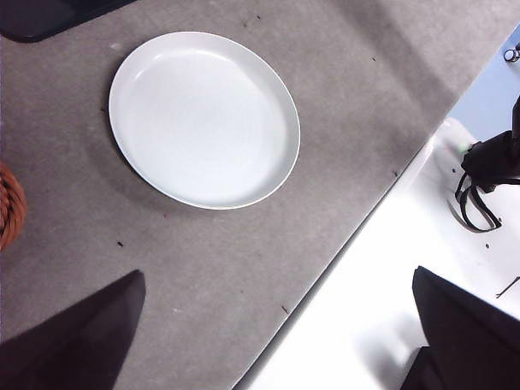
<question>Fingertips to the plate @ (203, 116), what's the distance in cm? Round it. Answer in a sentence.</question>
<answer>It's 30 centimetres.</answer>
<question>Could you work out how far sideways the hand must move to line up with the wicker basket @ (12, 193) in cm? Round it. Tell me briefly.</question>
<answer>Best guess: 17 centimetres left.</answer>
<question>Please report the distance between the lens and the wicker basket @ (12, 193). Give it in cm. Round it. Answer in a sentence.</question>
<answer>It's 25 centimetres away.</answer>
